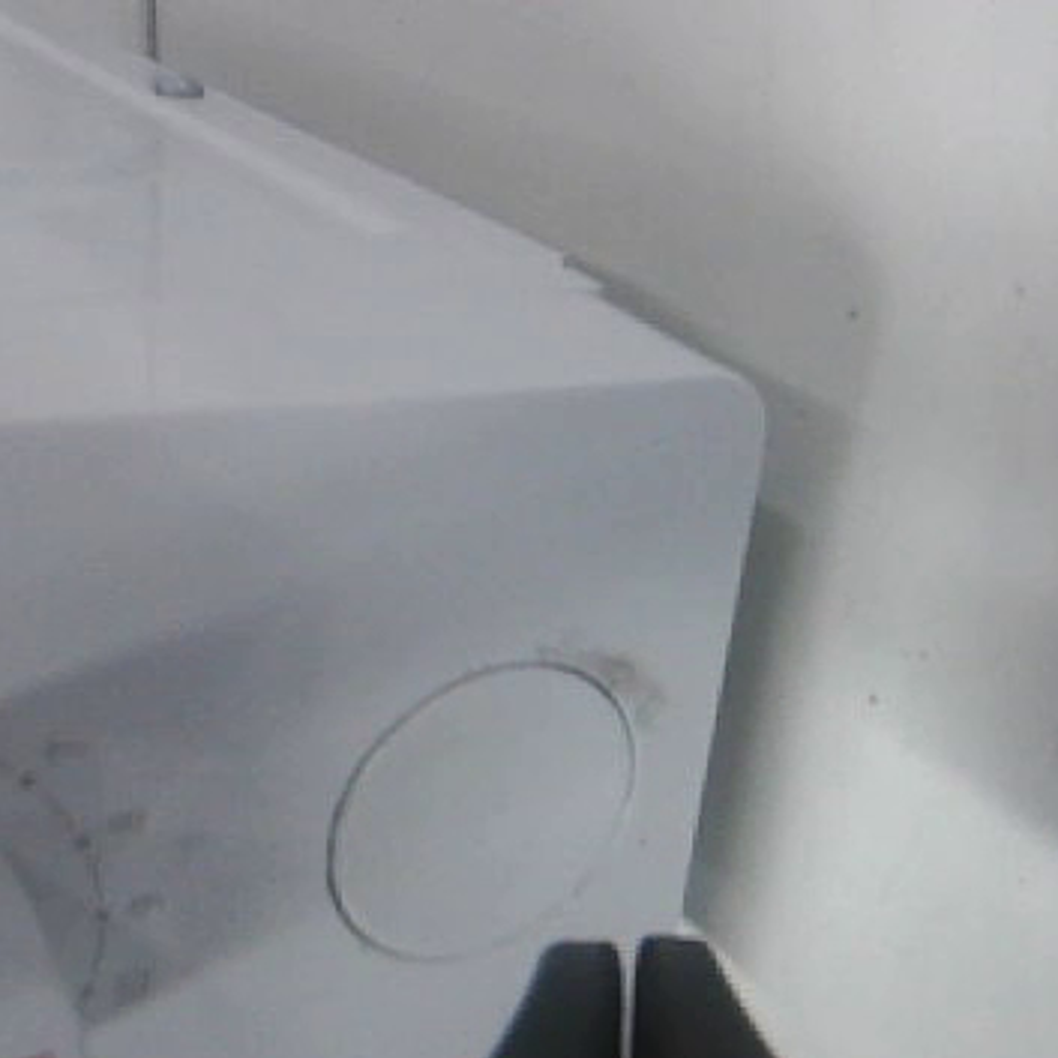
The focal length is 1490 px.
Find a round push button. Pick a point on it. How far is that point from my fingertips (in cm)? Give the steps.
Where the fingertips would meet: at (614, 1050), depth ≈ 12.0 cm
Round push button: at (484, 813), depth ≈ 15.2 cm
Forward = object depth - fingertip depth = 15.2 - 12.0 = 3.2 cm
Right of the fingertips ≈ -1.3 cm
Down from the fingertips ≈ -1.6 cm
Total distance = sqrt(forward^2 + right^2 + down^2) = sqrt(3.2^2 + (-1.3)^2 + (-1.6)^2) = 3.8 cm
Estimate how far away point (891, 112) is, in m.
0.153
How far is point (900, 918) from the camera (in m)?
0.168
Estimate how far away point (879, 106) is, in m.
0.154
